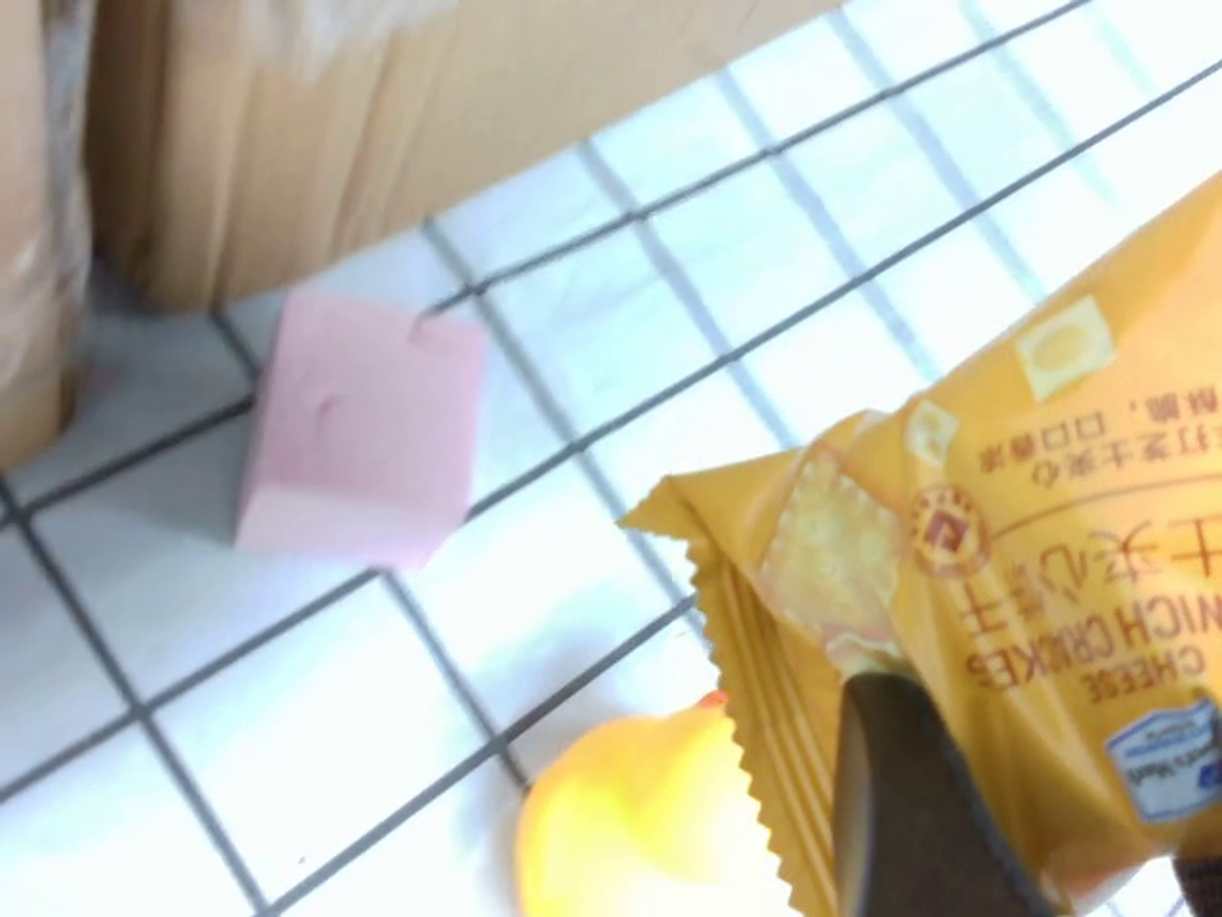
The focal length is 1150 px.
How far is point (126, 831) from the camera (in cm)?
19.5
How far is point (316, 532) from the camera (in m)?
0.211
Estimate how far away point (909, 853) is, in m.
0.081
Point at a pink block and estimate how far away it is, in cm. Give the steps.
Location: (365, 430)
Opposite edges: (255, 413), (473, 450)
Size in the image = √((473 - 255)² + (450 - 413)²) = 221 px
True size ≈ 3.7 cm
Depth = focal length · true size / size in the image = 1150 · 3.7 / 221 = 19.3 cm
